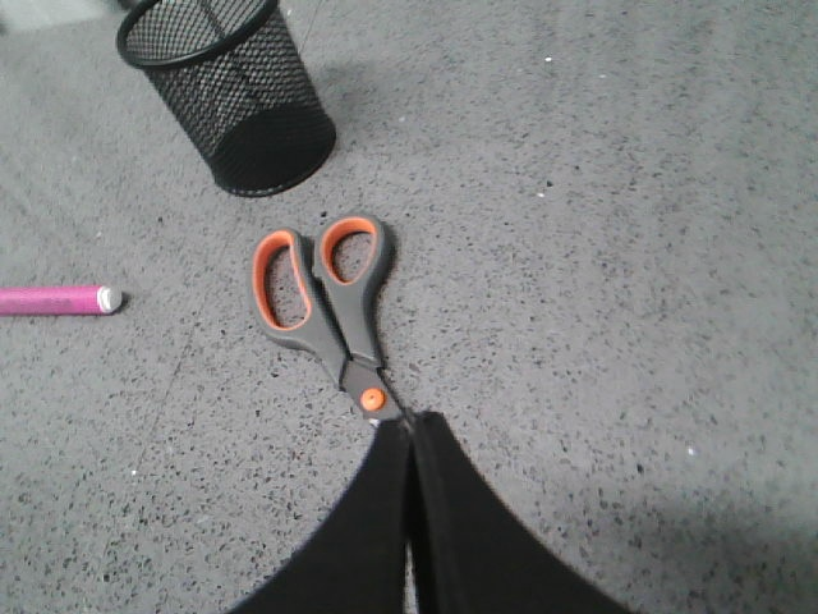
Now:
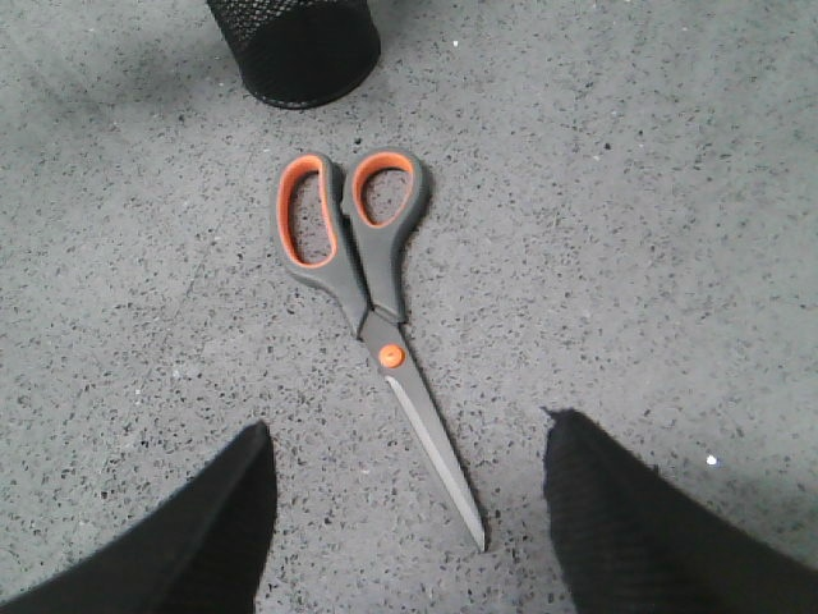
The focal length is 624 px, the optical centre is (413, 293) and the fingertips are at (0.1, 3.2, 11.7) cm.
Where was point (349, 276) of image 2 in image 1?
[326, 332]
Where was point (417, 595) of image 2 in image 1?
out of view
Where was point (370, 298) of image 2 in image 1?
[348, 349]
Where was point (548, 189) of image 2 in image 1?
[502, 229]
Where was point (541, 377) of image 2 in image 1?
[518, 398]
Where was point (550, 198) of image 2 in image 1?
[504, 236]
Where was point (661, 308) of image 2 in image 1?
[621, 317]
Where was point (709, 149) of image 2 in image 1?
[641, 171]
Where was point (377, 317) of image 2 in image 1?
[356, 366]
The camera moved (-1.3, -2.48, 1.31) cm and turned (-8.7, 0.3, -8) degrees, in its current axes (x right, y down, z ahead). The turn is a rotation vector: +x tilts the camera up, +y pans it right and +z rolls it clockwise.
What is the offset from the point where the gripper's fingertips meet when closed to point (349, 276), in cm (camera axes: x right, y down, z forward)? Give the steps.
In image 1: (326, 332)
Lens distortion: small
Corrected for the turn = (326, 332) rotated by (8.7, -0.3, 8) degrees = (324, 225)
Disparity in y = 225 - 276 = -51 px
Pixels from centre = 225 - 293 = -68 px
Depth = (focal length * move down - pixels from centre * move ahead) / disparity = (624 * (-2.48) - (-68) * 1.31) / (-51) = (-1547.52 - (-89.08)) / (-51) = -1458.44 / (-51) = 28.6 cm
Right of the camera = (x - centre x) * depth / focal length = (349 - 413) * 28.6 / 624 = -2.9 cm
Down from the camera = (y - centre y) * depth / focal length = (276 - 293) * 28.6 / 624 = -0.8 cm
Offset = (right, down, depth) - fingertips = (-2.9, -0.8, 28.6) - (0.1, 3.2, 11.7) = (-3.0, -4.0, 16.9) cm
Between the fingers? no
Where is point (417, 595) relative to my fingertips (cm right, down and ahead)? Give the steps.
In image 1: out of view, so can't triangulate
Estimated depth ~ 22.1 cm
Right of the camera = (x - centre x) * depth / focal length = (417 - 413) * 22.1 / 624 = 0.1 cm
Down from the camera = (y - centre y) * depth / focal length = (595 - 293) * 22.1 / 624 = 10.7 cm
Offset = (right, down, depth) - fingertips = (0.1, 10.7, 22.1) - (0.1, 3.2, 11.7) = (0.0, 7.5, 10.4) cm
Between the fingers? no
